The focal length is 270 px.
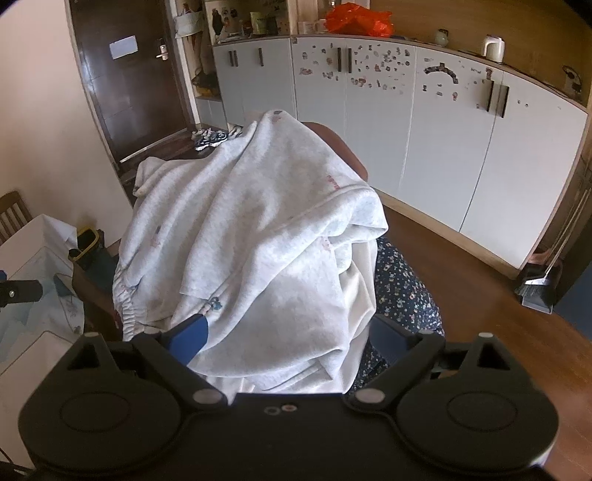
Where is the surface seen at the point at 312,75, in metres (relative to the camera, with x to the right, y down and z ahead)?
(0.143, -1.079, 1.394)

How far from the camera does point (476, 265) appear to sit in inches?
49.12

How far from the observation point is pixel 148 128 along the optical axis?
2.639 meters

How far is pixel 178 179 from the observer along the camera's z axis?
0.274 m

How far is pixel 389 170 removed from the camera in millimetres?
1441

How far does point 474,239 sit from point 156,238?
4.880ft

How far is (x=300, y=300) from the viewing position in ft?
0.726

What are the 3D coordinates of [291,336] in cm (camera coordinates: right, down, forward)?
(0.2, 6.4, 21.4)

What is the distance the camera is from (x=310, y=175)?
25.4cm

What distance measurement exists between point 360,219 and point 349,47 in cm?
135.6

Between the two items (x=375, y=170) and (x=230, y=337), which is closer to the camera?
(x=230, y=337)

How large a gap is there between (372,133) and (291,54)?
727mm

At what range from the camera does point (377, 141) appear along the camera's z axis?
4.521ft

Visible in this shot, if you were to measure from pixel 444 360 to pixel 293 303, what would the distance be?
14.9cm

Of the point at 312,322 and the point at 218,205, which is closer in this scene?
the point at 312,322

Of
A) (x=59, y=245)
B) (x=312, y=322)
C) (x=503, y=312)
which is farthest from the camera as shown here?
(x=503, y=312)

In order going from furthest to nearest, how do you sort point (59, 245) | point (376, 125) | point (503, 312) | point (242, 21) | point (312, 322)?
point (242, 21) → point (376, 125) → point (503, 312) → point (59, 245) → point (312, 322)

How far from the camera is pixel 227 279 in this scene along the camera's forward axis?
0.238 metres

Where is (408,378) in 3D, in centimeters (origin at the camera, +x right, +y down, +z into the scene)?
(3.2, 3.2, 6.3)

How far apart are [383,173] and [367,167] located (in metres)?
0.112

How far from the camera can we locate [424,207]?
1398 mm

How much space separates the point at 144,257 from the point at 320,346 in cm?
19.8

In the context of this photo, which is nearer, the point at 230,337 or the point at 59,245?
the point at 230,337
